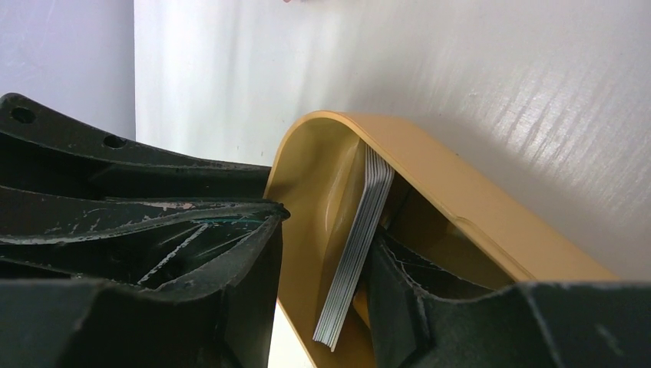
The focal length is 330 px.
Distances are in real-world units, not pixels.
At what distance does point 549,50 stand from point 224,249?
153mm

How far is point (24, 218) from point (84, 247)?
0.090 ft

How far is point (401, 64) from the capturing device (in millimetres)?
144

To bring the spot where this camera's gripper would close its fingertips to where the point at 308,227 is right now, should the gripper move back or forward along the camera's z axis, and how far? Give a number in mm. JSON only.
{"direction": "forward", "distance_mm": 24}

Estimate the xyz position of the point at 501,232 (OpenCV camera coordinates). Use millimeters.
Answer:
(46, 12, 86)

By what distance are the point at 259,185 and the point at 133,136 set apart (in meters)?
0.618

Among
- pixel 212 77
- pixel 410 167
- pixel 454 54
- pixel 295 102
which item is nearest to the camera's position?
pixel 410 167

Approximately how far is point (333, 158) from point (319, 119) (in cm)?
3.2

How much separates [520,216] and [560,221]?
0.047ft

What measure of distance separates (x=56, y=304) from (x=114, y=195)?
0.481 ft

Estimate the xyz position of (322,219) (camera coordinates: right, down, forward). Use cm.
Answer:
(-0.1, 1.8, 17.4)

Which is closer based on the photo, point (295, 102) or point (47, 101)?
point (295, 102)

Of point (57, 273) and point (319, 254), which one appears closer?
point (57, 273)

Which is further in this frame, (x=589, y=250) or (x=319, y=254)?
(x=319, y=254)

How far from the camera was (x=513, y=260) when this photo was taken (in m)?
0.077

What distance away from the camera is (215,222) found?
14.5 centimetres

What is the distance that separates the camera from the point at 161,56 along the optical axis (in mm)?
444

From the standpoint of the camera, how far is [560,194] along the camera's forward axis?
0.103 m

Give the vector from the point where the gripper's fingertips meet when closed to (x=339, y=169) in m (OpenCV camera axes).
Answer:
(0.009, -0.025, 0.012)

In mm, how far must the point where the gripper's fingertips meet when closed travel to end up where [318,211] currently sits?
24

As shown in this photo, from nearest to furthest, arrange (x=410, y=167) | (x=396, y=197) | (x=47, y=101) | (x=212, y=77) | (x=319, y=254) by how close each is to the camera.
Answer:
(x=410, y=167), (x=396, y=197), (x=319, y=254), (x=212, y=77), (x=47, y=101)

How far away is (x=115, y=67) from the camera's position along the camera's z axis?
23.24 inches

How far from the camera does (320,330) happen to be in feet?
0.468

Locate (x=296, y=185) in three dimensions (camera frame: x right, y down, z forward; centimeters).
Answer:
(-1.3, 0.0, 16.2)

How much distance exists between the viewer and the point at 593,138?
0.095 meters

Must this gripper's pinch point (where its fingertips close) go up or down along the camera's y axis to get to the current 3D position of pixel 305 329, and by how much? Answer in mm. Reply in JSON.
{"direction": "down", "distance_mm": 48}

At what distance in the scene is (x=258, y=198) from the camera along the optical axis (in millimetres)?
154
